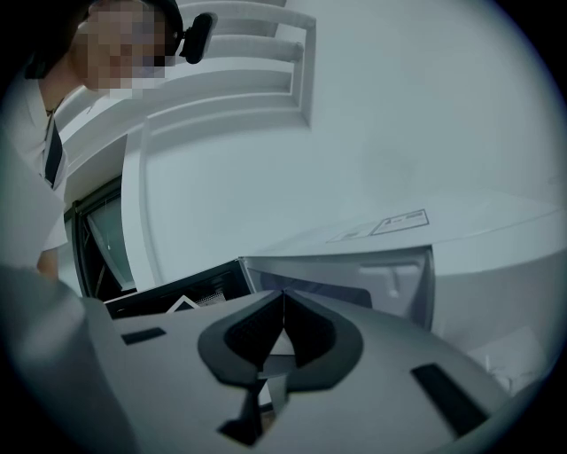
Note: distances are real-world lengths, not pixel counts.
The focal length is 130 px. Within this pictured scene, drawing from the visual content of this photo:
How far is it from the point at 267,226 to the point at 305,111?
0.776m

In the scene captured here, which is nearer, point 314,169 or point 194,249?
point 194,249

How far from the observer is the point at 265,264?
0.695 ft

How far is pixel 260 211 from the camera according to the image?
0.557m

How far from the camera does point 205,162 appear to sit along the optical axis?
0.516 meters

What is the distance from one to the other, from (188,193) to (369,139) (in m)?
0.764

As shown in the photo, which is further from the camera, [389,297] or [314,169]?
[314,169]

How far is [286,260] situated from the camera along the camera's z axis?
0.508 ft

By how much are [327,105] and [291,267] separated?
792 millimetres

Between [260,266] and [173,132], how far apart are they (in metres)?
0.791

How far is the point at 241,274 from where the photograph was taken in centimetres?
30.8

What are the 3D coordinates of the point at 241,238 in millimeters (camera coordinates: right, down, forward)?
(-170, 60, 514)

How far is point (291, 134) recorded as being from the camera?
26.96 inches

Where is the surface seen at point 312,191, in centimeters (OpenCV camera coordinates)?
(14.0, -16.4, 65.0)

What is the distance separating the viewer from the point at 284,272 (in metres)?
0.165

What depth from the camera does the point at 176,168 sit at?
18.53 inches

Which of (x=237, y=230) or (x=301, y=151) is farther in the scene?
(x=301, y=151)
